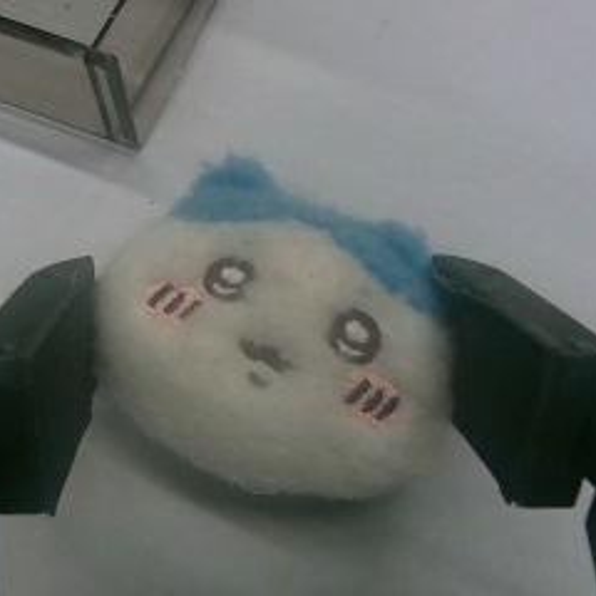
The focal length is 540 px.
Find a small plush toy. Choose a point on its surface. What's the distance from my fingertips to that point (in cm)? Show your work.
Where the fingertips would meet: at (264, 339), depth ≈ 11.2 cm
Small plush toy: at (276, 348), depth ≈ 7.2 cm
Forward = object depth - fingertip depth = 7.2 - 11.2 = -4.0 cm
Right of the fingertips ≈ -0.2 cm
Down from the fingertips ≈ -0.2 cm
Distance = √(forward² + right² + down²) = √((-4.0)² + (-0.2)² + (-0.2)²) = 4.0 cm
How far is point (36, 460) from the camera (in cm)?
6.5
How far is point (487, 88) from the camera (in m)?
0.137
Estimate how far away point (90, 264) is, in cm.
8.8
